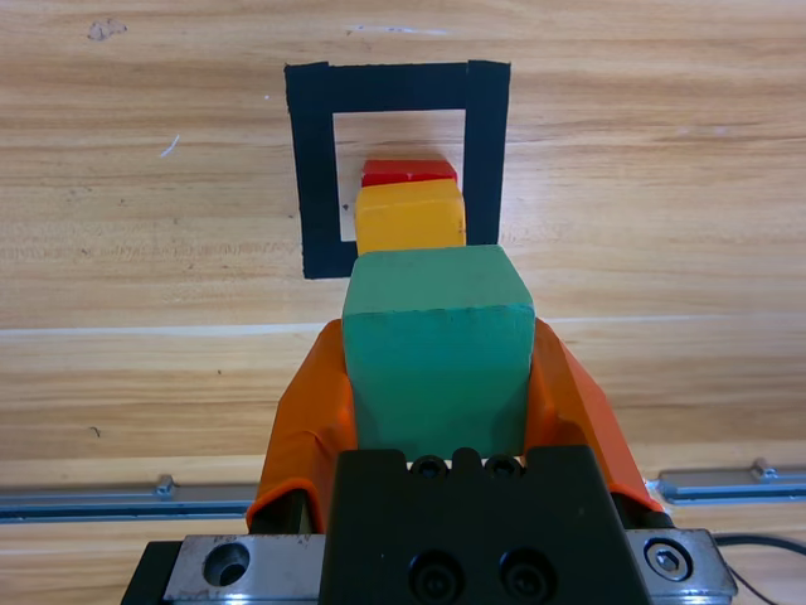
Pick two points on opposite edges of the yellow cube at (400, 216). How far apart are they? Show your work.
Physical span ~ 3.8 cm
Edges: (356, 220), (464, 211)
Span in the image = sqrt((464 - 356)**2 + (220 - 211)**2) = 108 px
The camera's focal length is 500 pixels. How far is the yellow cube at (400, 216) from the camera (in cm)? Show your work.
Depth = focal length * physical span / span in the image = 500 * 3.8 / 108 = 17.6 cm
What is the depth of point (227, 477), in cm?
31.9
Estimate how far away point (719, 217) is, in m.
0.257
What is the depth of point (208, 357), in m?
0.283
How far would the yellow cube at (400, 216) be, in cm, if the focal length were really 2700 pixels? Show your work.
Depth = focal length * physical span / span in the image = 2700 * 3.8 / 108 = 95.0 cm
